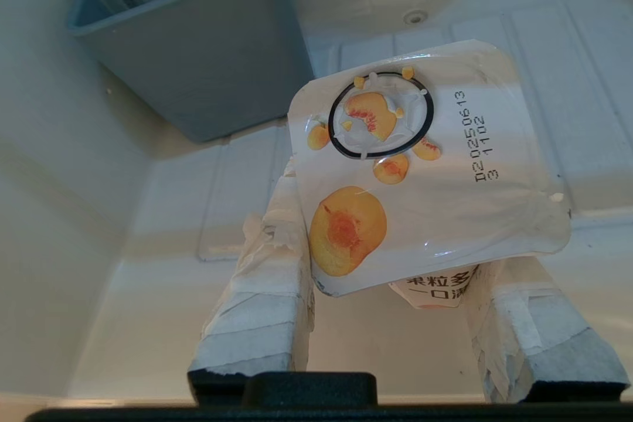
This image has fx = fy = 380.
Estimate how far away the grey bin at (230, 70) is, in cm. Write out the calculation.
Physical span ≈ 11.8 cm
Endpoints: (111, 70), (311, 70)
Span in pixels = 311 - 111 = 200 px
Distance = focal length × physical span / span in pixels = 380 × 11.8 / 200 = 22.4 cm
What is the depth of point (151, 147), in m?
0.280
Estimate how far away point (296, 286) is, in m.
0.088
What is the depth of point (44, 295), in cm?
20.6
